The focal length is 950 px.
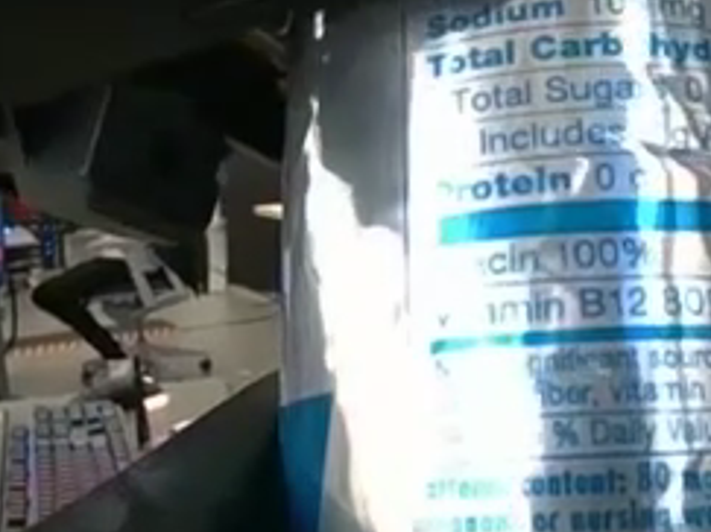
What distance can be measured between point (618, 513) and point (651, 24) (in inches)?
1.52

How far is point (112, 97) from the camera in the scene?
0.13m

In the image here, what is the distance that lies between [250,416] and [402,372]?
0.02 metres

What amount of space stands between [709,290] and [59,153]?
90mm

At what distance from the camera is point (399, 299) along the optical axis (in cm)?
7.6

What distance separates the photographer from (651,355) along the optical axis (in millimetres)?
69

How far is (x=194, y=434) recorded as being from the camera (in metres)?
0.09

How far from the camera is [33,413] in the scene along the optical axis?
1.21 m

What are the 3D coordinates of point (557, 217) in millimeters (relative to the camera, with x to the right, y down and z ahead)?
(16, -4, 72)

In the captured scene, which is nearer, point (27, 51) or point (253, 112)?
point (27, 51)

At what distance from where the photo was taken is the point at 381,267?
7.8cm

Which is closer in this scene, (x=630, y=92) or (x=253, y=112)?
(x=630, y=92)

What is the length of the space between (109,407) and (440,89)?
1.23 m

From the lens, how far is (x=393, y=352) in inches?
2.99

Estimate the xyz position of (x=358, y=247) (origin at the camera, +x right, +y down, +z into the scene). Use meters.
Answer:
(0.000, -0.002, 0.080)

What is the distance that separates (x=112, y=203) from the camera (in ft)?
0.44

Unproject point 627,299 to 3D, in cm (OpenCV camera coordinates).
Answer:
(2.1, 0.3, 7.0)

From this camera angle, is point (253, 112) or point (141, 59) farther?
point (253, 112)

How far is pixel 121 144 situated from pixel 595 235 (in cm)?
8.1

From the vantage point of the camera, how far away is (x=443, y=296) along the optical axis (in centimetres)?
7.4

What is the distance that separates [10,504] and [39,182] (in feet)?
2.79
